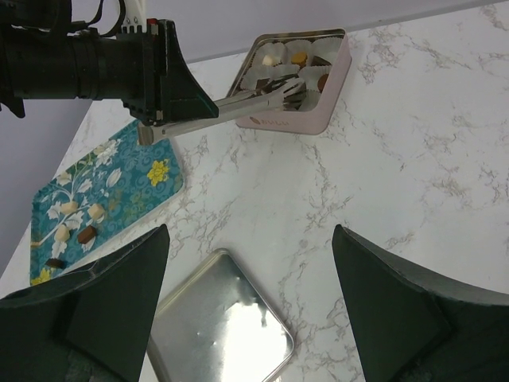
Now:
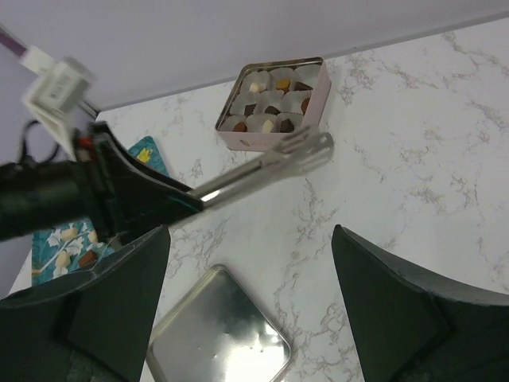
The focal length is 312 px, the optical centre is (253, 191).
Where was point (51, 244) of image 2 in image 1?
[50, 217]
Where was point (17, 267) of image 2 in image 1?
[17, 238]
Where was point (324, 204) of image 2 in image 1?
[338, 190]
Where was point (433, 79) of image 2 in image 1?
[467, 58]
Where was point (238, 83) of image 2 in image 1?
[250, 55]
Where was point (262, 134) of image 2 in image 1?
[274, 112]
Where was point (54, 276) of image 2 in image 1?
[53, 251]
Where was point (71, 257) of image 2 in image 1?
[71, 231]
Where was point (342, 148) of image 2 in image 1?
[360, 131]
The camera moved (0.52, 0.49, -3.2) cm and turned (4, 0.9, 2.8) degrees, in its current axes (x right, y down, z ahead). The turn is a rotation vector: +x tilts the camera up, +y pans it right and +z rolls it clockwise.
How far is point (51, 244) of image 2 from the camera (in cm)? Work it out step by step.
Match in image 1: (50, 217)
Lens distortion: small
Corrected for the turn = (50, 217) rotated by (-4, -0.9, -2.8) degrees = (43, 250)
Disparity in x = 43 − 51 = -8 px, too small to triangulate
Estimated depth ≈ 71.4 cm
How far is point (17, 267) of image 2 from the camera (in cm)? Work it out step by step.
Match in image 1: (17, 238)
Lens distortion: small
Corrected for the turn = (17, 238) rotated by (-4, -0.9, -2.8) degrees = (9, 273)
Disparity in x = 9 − 17 = -8 px, too small to triangulate
Estimated depth ≈ 77.2 cm
